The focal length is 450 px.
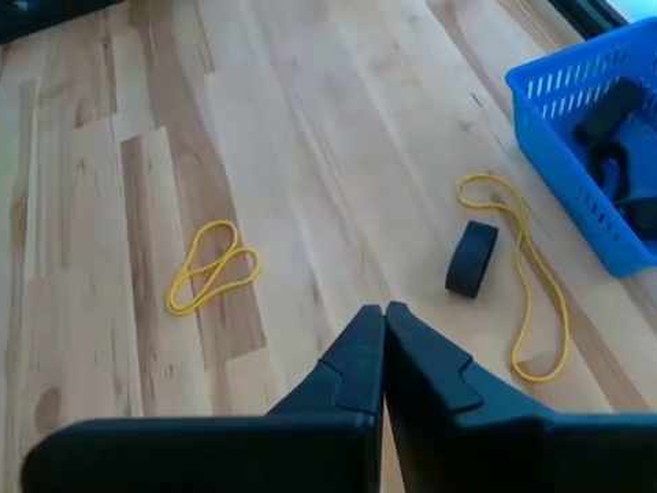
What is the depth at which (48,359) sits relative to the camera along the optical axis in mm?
317

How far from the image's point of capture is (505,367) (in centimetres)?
25.7

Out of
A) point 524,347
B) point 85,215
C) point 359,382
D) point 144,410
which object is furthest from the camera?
point 85,215

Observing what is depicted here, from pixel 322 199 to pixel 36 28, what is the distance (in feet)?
1.405

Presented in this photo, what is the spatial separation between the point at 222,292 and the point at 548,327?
21.4 centimetres

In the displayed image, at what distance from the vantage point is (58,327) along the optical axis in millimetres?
327

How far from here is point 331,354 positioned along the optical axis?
0.075 m

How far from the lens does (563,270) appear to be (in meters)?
0.276

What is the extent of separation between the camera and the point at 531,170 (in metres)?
0.313

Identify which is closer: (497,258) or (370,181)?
(497,258)

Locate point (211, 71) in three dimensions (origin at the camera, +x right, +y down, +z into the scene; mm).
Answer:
(-112, -167, 428)

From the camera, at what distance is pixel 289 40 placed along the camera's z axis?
0.428 meters

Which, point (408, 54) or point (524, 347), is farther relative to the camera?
point (408, 54)

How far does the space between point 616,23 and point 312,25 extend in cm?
26.3

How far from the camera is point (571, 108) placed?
1.043 feet

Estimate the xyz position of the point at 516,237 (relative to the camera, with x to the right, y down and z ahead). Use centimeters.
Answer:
(12.6, -0.6, 29.2)

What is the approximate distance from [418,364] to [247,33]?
0.449 meters
